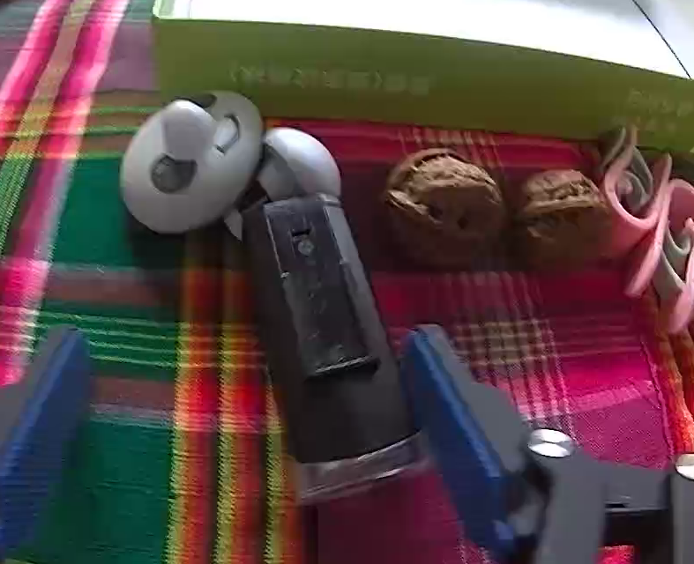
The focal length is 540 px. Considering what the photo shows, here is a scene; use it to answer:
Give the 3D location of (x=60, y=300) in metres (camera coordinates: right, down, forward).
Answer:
(-0.070, 0.006, 0.122)

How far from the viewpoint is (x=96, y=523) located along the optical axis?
3.90 inches

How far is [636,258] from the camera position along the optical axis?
0.147m

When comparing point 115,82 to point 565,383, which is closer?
point 565,383

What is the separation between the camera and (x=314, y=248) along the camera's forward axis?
11.8 cm

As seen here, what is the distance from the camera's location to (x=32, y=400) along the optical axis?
8.0 centimetres

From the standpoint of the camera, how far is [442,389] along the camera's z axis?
0.095 metres

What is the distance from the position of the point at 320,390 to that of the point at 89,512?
56 mm

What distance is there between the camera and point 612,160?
156 mm

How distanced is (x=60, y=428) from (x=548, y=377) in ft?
0.371

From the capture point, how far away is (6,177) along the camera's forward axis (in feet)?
0.446

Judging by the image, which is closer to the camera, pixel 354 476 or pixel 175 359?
pixel 354 476

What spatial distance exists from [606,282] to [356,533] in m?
0.100

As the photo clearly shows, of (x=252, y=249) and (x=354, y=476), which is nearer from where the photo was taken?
(x=354, y=476)

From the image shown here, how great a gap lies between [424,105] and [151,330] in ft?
0.336

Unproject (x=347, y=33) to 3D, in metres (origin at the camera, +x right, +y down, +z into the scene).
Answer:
(0.002, -0.065, 0.133)

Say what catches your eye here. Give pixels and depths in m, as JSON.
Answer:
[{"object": "black handheld fan", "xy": [316, 300], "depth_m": 0.112}]

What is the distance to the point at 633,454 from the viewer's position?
4.91 inches
